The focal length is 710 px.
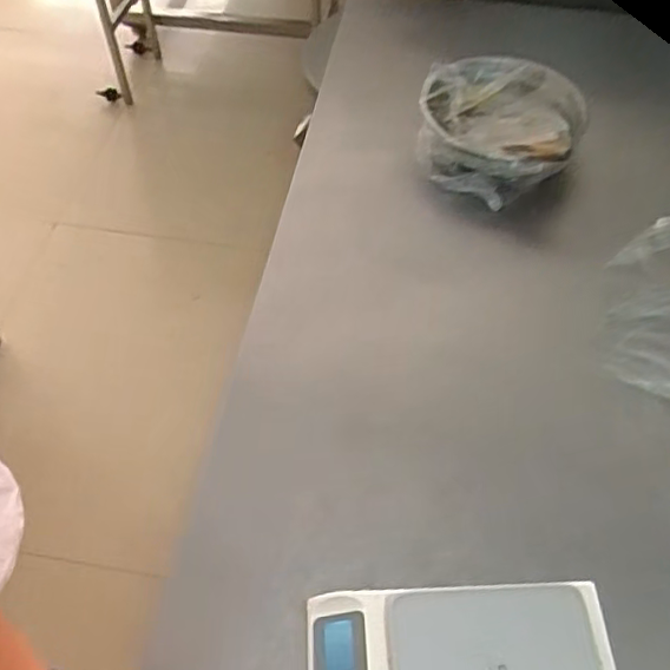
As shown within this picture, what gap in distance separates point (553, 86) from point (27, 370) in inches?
52.54

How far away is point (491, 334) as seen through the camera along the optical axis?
2.005 feet

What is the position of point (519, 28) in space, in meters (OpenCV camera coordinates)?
(0.248, -0.411, 0.959)

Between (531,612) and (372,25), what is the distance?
703mm

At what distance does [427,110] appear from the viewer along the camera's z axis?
0.723 meters

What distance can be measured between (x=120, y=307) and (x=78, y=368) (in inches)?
6.88

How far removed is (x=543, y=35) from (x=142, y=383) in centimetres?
115.7

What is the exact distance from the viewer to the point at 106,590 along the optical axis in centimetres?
124.7

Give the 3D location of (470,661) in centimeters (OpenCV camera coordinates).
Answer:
(8.1, 19.7, 43.0)

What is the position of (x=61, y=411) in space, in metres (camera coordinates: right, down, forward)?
(-0.612, 0.171, 1.601)

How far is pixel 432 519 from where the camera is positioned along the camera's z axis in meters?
0.517

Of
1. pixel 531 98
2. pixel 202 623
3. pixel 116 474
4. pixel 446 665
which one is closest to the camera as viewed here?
pixel 446 665

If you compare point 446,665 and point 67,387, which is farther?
point 67,387

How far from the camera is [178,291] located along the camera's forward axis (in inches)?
67.73

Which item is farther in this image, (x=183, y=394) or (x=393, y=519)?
(x=183, y=394)

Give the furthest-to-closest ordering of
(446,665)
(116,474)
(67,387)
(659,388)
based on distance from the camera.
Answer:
1. (67,387)
2. (116,474)
3. (659,388)
4. (446,665)

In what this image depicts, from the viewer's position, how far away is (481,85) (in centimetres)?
76.7

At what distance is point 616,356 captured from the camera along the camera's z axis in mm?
597

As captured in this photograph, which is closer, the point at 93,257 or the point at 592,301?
the point at 592,301

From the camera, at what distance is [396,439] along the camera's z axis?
55.6 cm

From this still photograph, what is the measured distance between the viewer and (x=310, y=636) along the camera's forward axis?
46.7 cm

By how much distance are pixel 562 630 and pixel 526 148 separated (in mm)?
421

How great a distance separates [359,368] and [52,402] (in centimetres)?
120.6
